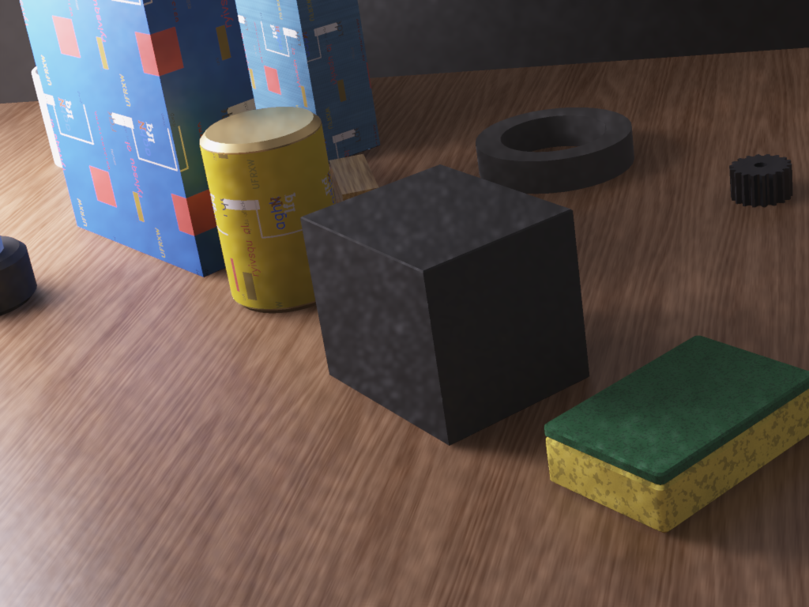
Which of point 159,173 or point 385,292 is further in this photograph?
point 159,173

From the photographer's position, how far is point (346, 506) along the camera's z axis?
2.252ft

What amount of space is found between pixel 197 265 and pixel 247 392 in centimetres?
17.8

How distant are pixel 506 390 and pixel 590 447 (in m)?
0.096

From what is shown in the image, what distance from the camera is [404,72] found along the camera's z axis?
5.448ft

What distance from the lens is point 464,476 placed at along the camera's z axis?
0.695 m

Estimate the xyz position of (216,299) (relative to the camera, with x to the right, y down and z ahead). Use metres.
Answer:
(-0.119, -0.002, 0.925)

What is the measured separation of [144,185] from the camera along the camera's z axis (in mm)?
974

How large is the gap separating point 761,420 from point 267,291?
33.9 centimetres

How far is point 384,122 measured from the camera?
3.957ft

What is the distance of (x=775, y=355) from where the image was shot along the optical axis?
758 mm

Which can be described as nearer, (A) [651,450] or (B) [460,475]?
(A) [651,450]

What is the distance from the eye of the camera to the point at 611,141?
1016 mm

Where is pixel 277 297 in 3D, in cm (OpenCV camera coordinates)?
(-7.7, -0.4, 88.5)

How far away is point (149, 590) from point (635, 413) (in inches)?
9.12

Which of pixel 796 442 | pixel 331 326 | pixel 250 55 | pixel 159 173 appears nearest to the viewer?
pixel 796 442

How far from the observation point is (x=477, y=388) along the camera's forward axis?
2.367 ft
